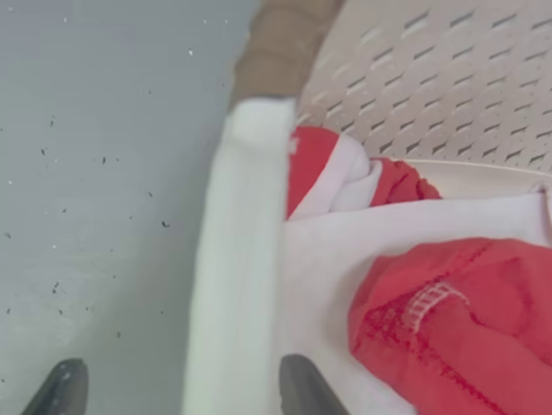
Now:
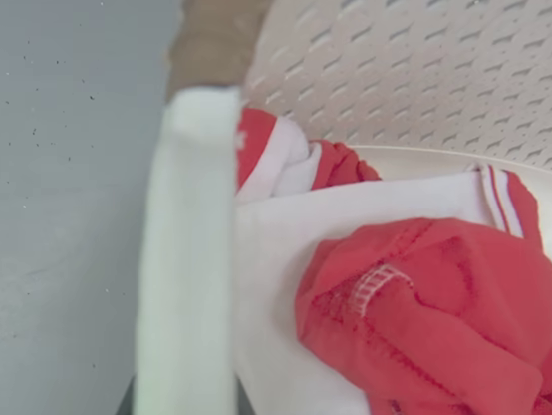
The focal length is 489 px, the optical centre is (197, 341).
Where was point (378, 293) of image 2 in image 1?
[432, 310]
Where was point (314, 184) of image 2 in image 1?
[373, 201]
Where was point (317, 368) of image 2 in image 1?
[367, 382]
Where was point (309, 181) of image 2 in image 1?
[368, 198]
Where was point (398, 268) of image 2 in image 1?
[454, 287]
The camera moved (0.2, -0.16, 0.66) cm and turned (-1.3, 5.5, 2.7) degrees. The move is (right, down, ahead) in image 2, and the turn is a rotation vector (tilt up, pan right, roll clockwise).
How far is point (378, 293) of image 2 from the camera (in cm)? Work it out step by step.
In image 1: (432, 310)
Lens distortion: small
Without the rotation = (432, 310) rotated by (1.3, -5.5, -2.7) degrees = (375, 291)
Parallax in x = 375 − 378 = -3 px, too small to triangulate
Depth by eye ≈ 15.0 cm
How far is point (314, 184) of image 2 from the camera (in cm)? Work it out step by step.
In image 1: (373, 201)
Lens distortion: small
Without the rotation = (373, 201) rotated by (1.3, -5.5, -2.7) degrees = (316, 186)
Parallax in x = 316 − 314 = 2 px, too small to triangulate
Depth by eye ≈ 18.4 cm
